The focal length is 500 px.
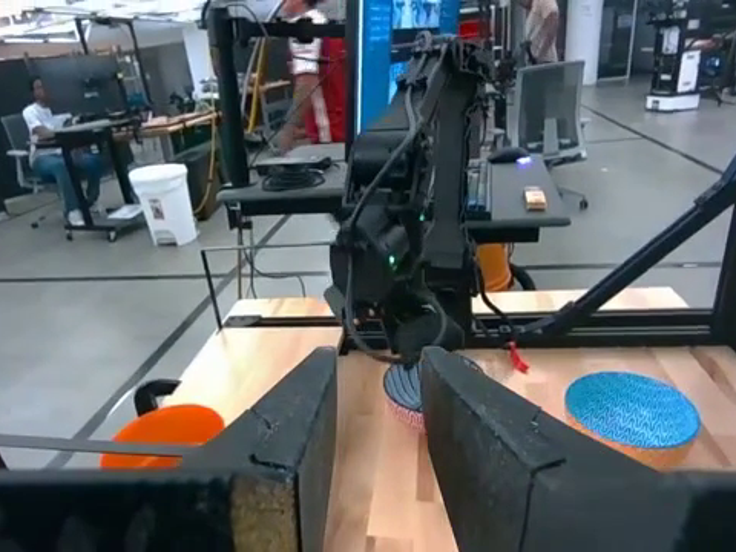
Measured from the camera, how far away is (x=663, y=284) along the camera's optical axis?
2.682m

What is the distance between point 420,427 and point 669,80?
6637 millimetres

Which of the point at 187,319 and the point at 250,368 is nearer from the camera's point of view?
the point at 250,368

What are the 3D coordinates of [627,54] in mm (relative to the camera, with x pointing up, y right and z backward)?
(2523, 2947, -5845)

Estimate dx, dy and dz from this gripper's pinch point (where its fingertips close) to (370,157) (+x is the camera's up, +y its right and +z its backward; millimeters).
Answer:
(135, -1, -373)

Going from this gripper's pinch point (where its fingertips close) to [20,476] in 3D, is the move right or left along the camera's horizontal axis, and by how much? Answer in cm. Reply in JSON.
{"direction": "left", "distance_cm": 2.7}

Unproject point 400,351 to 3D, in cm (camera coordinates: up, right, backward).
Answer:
(-7.5, 3.2, -49.7)

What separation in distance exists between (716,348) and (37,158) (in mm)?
5053

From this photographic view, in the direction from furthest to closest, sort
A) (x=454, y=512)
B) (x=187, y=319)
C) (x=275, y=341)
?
(x=187, y=319), (x=275, y=341), (x=454, y=512)

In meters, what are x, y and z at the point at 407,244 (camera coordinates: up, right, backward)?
(0.030, 0.037, -0.483)

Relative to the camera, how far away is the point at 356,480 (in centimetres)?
52.6

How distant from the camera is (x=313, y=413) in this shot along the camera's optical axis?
7.2 centimetres

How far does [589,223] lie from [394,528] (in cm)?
356.1

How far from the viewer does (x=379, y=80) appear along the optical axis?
97.2 centimetres

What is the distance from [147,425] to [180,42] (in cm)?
535.8

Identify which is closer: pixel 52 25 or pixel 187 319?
pixel 187 319

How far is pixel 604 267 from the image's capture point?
296.7cm

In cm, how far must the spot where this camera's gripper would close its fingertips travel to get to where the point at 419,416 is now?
49.7

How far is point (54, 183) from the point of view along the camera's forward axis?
4.365 m

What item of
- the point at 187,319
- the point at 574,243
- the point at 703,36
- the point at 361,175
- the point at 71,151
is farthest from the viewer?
the point at 703,36

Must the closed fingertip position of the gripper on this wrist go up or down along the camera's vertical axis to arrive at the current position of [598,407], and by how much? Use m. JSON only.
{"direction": "down", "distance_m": 0.118}

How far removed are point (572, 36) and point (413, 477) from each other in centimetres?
613.2

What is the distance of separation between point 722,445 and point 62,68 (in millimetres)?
5004

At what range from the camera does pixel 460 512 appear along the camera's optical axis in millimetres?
82

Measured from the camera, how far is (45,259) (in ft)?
13.114

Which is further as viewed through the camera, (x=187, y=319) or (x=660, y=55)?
(x=660, y=55)

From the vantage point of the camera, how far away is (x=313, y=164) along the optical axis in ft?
4.057
